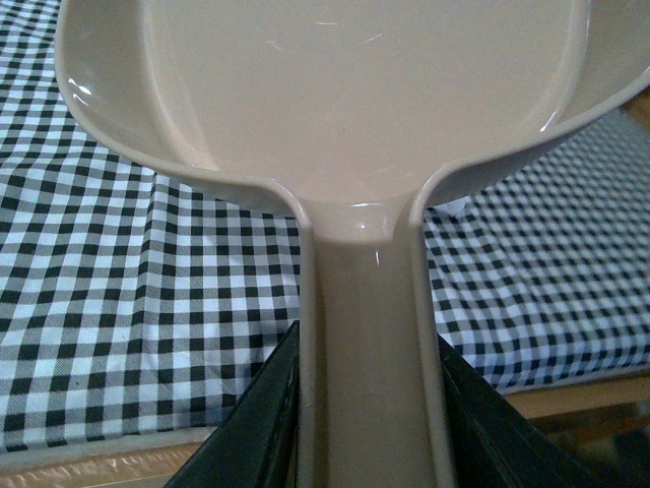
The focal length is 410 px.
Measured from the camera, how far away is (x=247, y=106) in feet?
0.58

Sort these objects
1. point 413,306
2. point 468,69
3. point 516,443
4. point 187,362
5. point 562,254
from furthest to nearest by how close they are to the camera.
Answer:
point 562,254, point 187,362, point 468,69, point 413,306, point 516,443

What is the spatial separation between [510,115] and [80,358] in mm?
287

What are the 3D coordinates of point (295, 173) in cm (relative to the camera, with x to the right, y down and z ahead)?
(-1.2, -3.1, 16.4)

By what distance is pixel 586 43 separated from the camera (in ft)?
0.53

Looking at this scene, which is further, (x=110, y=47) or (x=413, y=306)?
(x=110, y=47)

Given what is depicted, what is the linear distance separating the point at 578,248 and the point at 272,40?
0.43 metres

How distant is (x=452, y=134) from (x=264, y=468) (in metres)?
0.14

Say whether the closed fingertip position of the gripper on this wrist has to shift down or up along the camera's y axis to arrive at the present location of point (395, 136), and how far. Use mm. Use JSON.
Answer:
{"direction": "up", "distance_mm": 67}

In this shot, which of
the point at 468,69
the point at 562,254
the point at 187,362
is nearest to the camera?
the point at 468,69

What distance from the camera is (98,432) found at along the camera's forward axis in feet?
0.84

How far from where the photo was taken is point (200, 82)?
184mm

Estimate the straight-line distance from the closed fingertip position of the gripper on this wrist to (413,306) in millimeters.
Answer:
21

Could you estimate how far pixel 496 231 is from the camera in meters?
0.44

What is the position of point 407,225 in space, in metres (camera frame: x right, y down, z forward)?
(0.019, -0.005, 0.091)

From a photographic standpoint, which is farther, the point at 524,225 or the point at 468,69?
the point at 524,225

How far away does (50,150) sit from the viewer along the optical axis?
1.186 ft

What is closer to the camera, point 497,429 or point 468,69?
point 497,429

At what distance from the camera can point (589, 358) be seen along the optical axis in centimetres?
38.4

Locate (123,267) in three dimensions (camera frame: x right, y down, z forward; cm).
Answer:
(-15.6, 1.4, 31.2)

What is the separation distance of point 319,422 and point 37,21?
24.24 inches

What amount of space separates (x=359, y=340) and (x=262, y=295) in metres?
0.24

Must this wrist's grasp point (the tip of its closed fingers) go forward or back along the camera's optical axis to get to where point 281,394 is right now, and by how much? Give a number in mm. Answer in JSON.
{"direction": "back", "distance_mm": 28}

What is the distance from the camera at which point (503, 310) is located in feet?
1.24

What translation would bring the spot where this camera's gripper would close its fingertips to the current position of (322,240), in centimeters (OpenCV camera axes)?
(-0.9, -2.4, 0.4)

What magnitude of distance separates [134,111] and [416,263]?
0.14 metres

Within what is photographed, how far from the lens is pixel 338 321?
94 mm
